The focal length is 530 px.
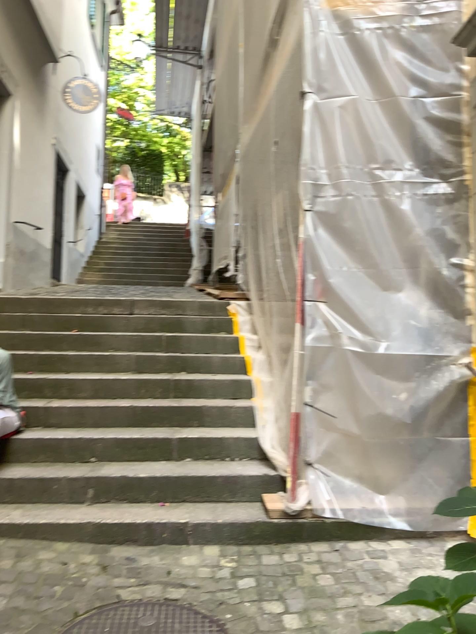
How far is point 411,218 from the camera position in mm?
3010

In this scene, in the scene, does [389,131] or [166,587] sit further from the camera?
[389,131]

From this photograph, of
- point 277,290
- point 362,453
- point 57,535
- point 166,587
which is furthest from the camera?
point 277,290

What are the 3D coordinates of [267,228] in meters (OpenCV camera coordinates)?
(0.22, -0.67, 4.07)

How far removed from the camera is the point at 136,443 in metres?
3.46

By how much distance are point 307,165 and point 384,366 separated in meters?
1.24

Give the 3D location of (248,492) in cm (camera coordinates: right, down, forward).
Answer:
(5, 103, 307)

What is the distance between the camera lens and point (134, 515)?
2.89 meters

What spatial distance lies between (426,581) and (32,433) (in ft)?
10.1

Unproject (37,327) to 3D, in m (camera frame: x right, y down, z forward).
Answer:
(-1.80, 0.11, 4.74)

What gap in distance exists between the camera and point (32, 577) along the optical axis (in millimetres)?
2385

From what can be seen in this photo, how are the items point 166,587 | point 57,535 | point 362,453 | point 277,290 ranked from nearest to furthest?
point 166,587, point 57,535, point 362,453, point 277,290

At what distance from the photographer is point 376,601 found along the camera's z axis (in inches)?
87.0

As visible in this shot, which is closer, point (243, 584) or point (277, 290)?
point (243, 584)

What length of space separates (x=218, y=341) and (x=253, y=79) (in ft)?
7.76

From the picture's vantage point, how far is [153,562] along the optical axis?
2.56 meters

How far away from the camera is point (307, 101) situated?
315cm

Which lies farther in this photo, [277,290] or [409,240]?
[277,290]

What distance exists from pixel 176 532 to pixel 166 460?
1.84ft

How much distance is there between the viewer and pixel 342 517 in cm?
288

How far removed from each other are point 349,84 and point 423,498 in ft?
7.82

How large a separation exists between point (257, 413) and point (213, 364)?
838 mm

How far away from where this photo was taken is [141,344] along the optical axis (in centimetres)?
471
